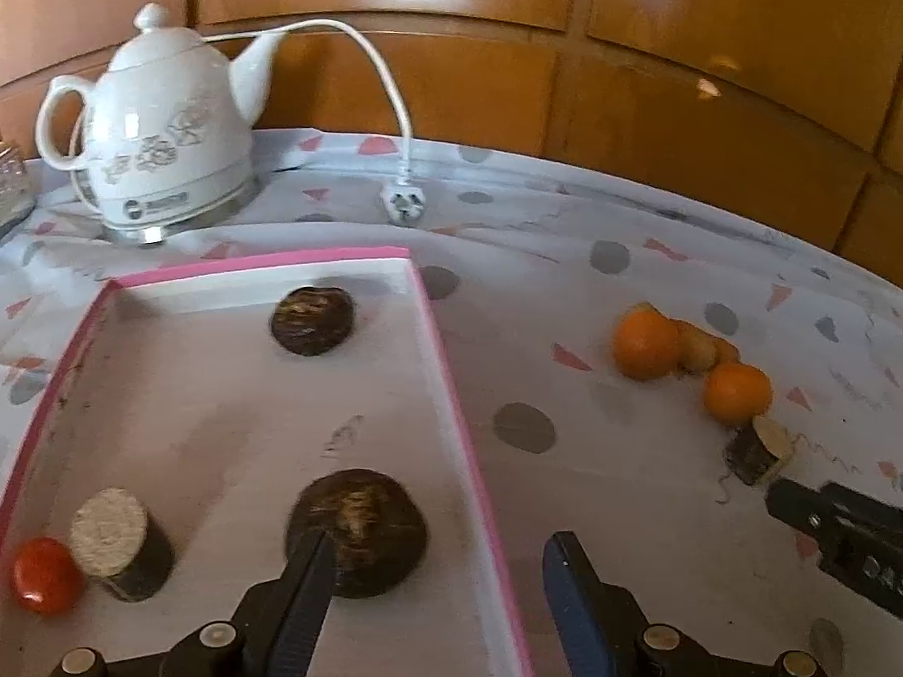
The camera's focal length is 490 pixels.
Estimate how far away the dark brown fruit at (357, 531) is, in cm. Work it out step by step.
Real span ≈ 4.5 cm
Edge pixels: (304, 490), (409, 572)
Span in the image = √((409 - 304)² + (572 - 490)²) = 133 px
Depth = focal length × real span / span in the image = 490 × 4.5 / 133 = 16.6 cm
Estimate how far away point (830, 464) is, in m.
0.236
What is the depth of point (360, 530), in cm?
15.0
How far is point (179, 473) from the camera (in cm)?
18.8
